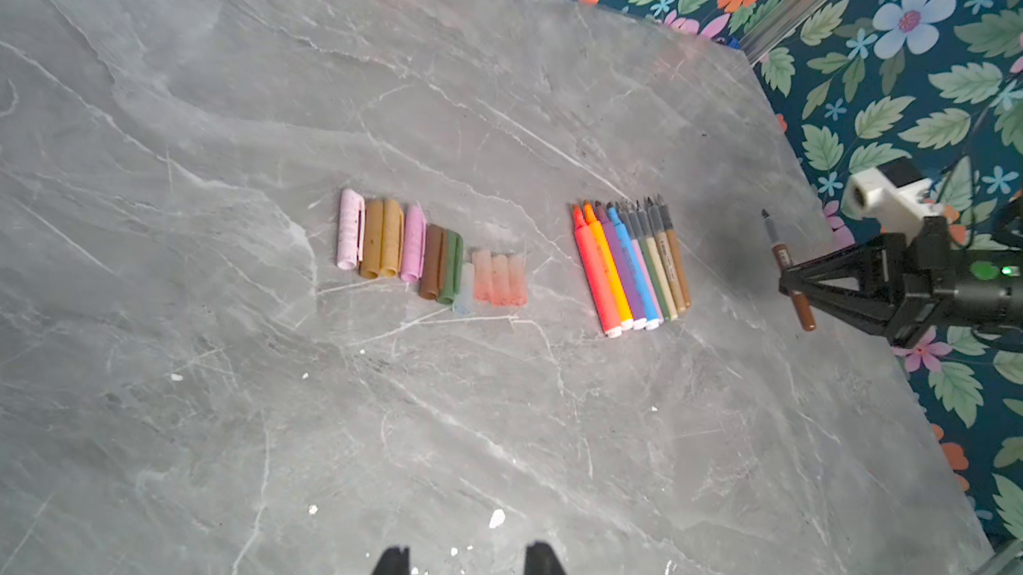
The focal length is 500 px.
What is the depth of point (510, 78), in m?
0.519
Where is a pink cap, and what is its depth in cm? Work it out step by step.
Position in the image: (413, 256)
Opposite edges: (410, 281), (418, 204)
Apparent size = sqrt((418 - 410)^2 + (281 - 204)^2) = 77 px
Physical size ≈ 6.1 cm
Depth = focal length * physical size / apparent size = 500 * 6.1 / 77 = 39.6 cm
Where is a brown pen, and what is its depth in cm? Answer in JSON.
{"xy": [795, 297], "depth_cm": 43.3}
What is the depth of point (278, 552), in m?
0.275
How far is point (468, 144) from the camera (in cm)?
45.7
